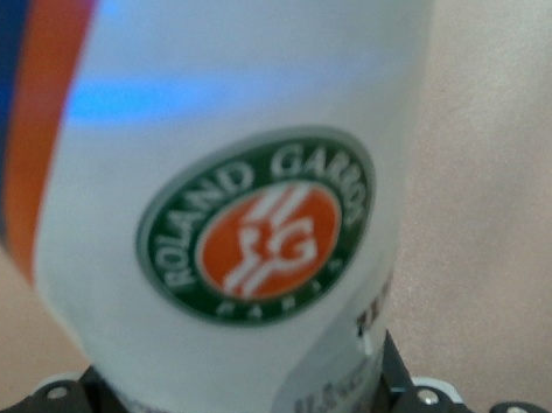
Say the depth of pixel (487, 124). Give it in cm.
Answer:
That's 23.7 cm.
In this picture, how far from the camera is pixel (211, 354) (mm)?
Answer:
84 mm or so.
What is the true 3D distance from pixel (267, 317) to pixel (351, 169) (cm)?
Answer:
3.1 cm
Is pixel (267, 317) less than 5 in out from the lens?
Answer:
Yes.
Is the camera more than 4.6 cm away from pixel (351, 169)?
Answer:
Yes.
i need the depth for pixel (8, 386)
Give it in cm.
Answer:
Somewhere near 16.6 cm.
